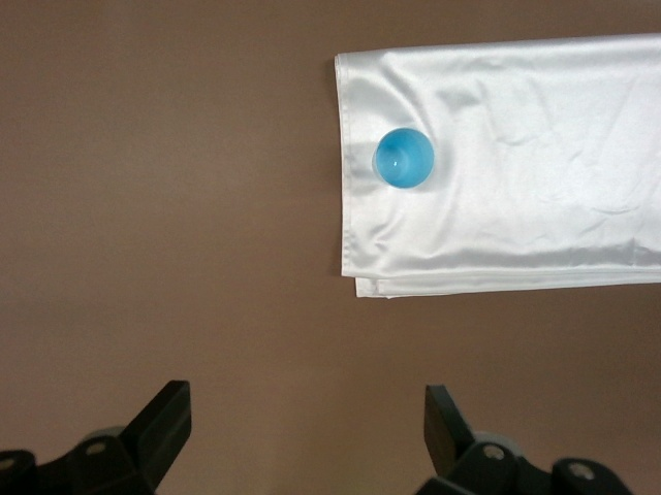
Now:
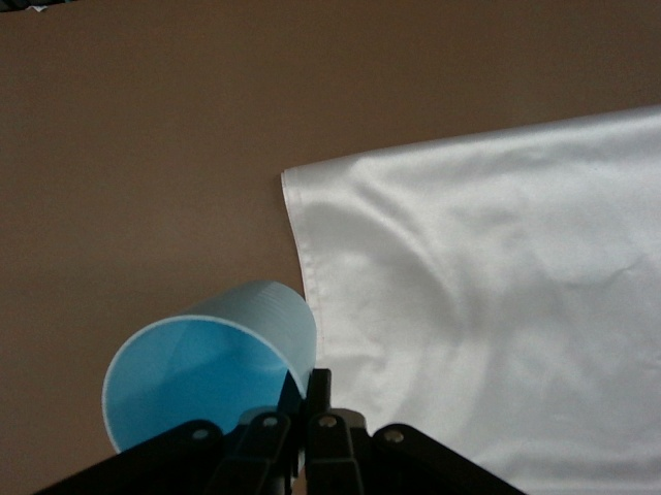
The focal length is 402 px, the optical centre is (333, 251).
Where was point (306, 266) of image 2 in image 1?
[344, 122]
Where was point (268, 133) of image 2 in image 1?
[325, 29]
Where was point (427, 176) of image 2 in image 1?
[427, 69]
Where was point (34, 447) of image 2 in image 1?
[142, 238]
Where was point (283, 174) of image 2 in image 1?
[337, 57]
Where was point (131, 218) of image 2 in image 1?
[224, 79]
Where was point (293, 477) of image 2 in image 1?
on the gripper
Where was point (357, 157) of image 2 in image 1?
[386, 51]
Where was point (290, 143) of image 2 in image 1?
[340, 38]
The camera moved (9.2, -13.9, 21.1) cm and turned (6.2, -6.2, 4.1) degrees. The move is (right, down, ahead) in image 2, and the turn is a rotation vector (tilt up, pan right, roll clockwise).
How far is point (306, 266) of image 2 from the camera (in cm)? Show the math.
Same point in image 1: (344, 122)
Lens distortion: small
Corrected for the turn = (344, 122) rotated by (-6.2, 6.2, -4.1) degrees = (379, 166)
Disparity in y = 166 − 266 = -100 px
Pixels from centre = 166 − 251 = -85 px
Depth = (focal length × move down − pixels from centre × move ahead) ÷ disparity = (402 × (-13.9) − (-85) × 21.1) ÷ (-100) = (-5587.8 − (-1793.5)) ÷ (-100) = -3794.3 ÷ (-100) = 37.9 cm
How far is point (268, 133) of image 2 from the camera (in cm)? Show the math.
Same point in image 1: (325, 29)
Lens distortion: small
Corrected for the turn = (325, 29) rotated by (-6.2, 6.2, -4.1) degrees = (354, 82)
Disparity in x = 354 − 268 = 86 px
Pixels from centre = 354 − 333 = 21 px
Depth = (focal length × move right − pixels from centre × move ahead) ÷ disparity = (402 × 9.2 − 21 × 21.1) ÷ 86 = (3698.4 − 443.1) ÷ 86 = 3255.3 ÷ 86 = 37.9 cm
